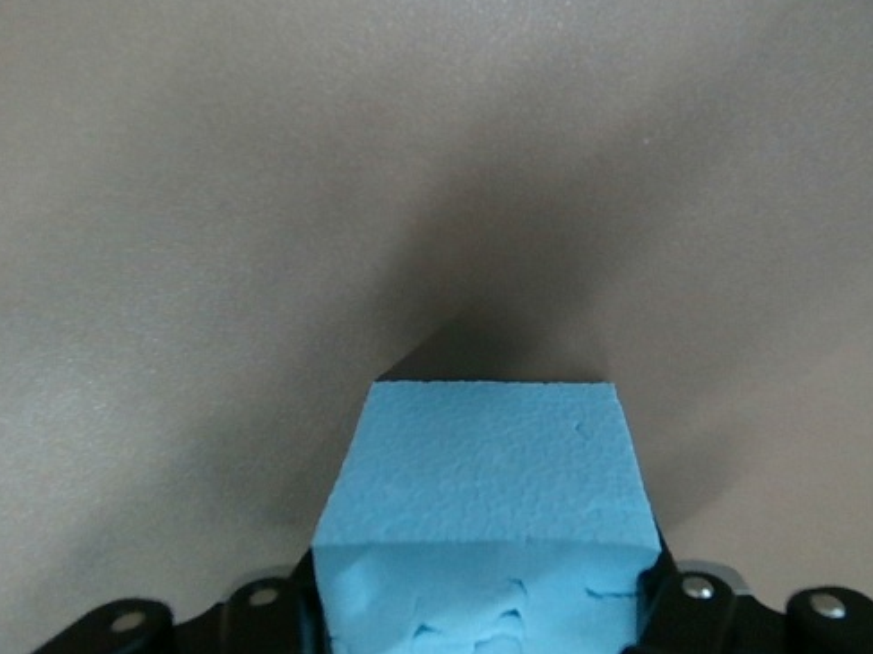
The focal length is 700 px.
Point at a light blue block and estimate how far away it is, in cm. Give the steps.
Pixel: (486, 540)
Endpoints: (314, 539), (658, 539)
Span in the image = 658 - 314 = 344 px
Actual span ≈ 5.8 cm
Distance = focal length × actual span / span in the image = 700 × 5.8 / 344 = 11.8 cm
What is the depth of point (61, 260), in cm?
15.2
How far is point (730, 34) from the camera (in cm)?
15.0
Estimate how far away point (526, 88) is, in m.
0.150
